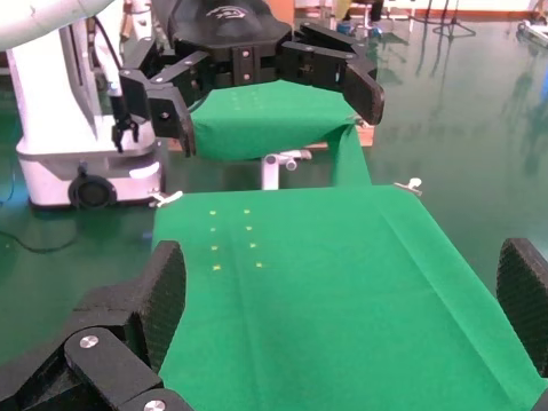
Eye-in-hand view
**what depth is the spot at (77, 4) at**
53 cm

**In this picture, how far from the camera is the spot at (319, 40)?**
31 cm

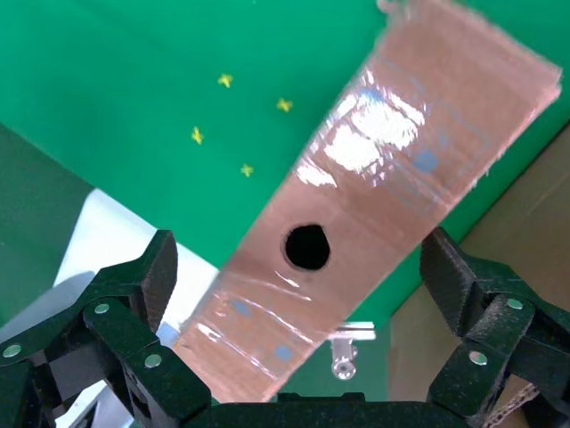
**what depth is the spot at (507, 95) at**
11 cm

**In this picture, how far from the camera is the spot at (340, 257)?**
14 cm

